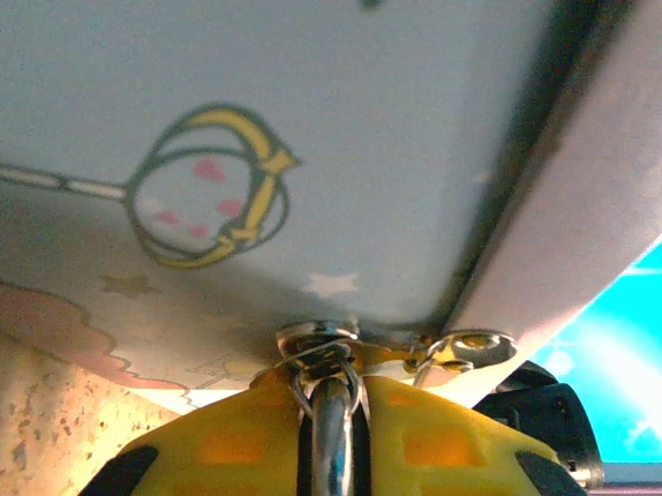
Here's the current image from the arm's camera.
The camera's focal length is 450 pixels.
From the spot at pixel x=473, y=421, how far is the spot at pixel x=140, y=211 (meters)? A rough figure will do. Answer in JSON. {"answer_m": 0.06}
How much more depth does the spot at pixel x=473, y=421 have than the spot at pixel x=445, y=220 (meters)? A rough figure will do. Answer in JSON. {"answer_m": 0.02}
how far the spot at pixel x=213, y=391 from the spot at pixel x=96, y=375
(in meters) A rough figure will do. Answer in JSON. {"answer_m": 0.03}
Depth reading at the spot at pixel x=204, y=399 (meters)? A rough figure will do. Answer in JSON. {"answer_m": 0.12}
